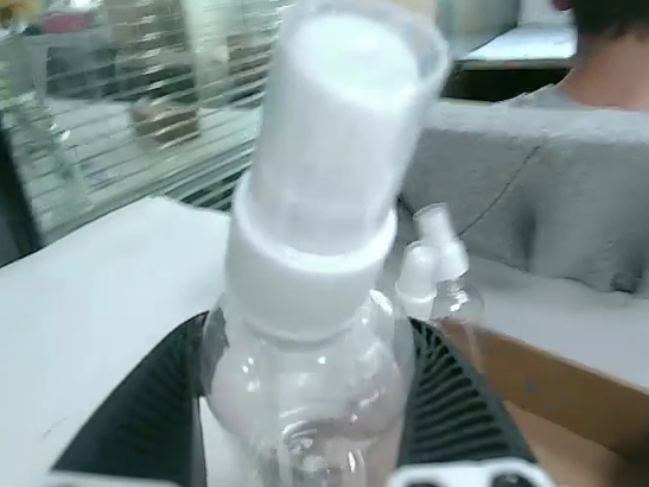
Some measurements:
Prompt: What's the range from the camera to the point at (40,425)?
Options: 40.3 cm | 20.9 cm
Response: 40.3 cm

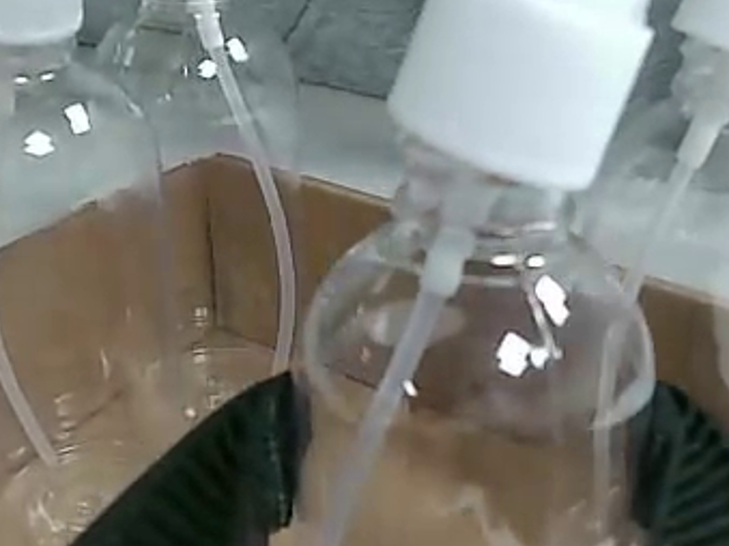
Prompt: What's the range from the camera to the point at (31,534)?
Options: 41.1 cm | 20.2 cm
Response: 20.2 cm

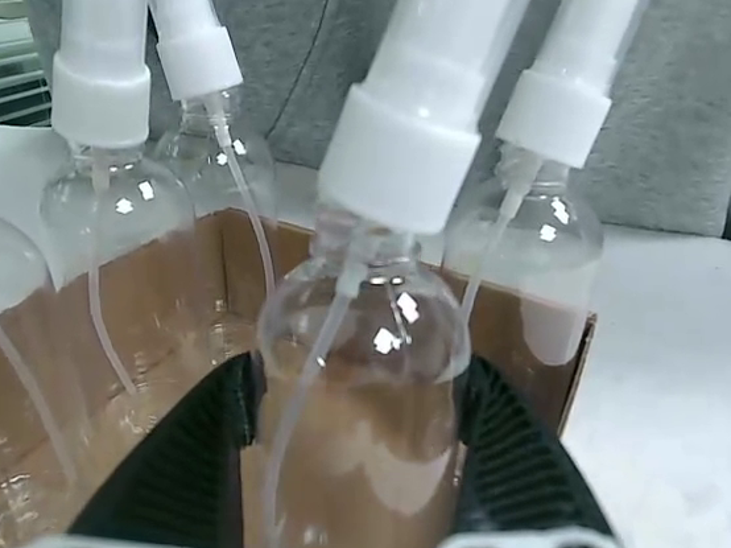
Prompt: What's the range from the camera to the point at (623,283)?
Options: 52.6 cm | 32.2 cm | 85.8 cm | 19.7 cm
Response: 32.2 cm

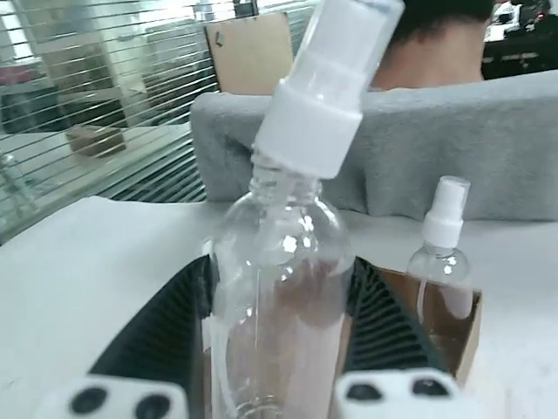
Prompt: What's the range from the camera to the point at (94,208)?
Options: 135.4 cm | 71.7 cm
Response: 71.7 cm

